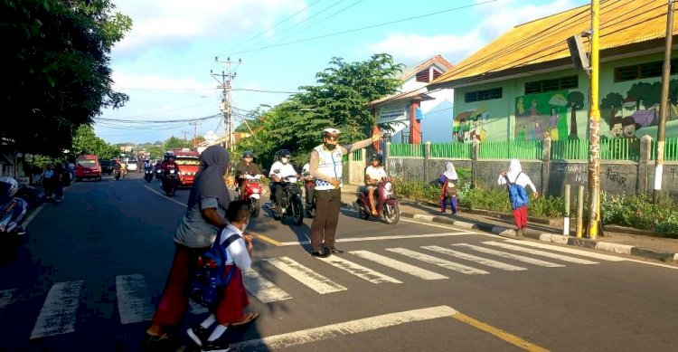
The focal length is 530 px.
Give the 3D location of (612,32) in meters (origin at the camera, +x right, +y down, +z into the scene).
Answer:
(8.05, -4.23, 15.68)

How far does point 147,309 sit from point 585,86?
15432mm

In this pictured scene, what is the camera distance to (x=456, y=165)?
18281 millimetres

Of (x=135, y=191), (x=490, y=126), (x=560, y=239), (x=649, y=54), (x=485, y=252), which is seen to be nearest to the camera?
(x=485, y=252)

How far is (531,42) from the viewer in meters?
20.3

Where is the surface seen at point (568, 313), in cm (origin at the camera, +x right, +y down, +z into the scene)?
(222, 133, 515)

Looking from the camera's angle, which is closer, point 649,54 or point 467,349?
point 467,349

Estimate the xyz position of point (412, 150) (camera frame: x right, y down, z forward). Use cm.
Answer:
(289, -99, 2086)

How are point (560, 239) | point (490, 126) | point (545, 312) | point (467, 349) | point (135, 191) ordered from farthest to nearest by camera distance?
1. point (135, 191)
2. point (490, 126)
3. point (560, 239)
4. point (545, 312)
5. point (467, 349)

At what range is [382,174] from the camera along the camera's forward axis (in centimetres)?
1308

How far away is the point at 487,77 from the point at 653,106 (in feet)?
18.7

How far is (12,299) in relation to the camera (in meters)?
6.05

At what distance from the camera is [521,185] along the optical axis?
10.8 m

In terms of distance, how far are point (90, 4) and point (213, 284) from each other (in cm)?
1513

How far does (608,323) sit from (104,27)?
1708cm

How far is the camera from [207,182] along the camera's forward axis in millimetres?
4453

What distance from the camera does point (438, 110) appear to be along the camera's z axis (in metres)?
31.4

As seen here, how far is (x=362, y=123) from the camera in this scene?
27766 millimetres

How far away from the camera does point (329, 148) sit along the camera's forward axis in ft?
25.7

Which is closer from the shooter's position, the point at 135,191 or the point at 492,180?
the point at 492,180

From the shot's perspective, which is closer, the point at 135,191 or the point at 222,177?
the point at 222,177

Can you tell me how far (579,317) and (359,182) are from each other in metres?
23.2

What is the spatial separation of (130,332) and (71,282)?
8.28 ft
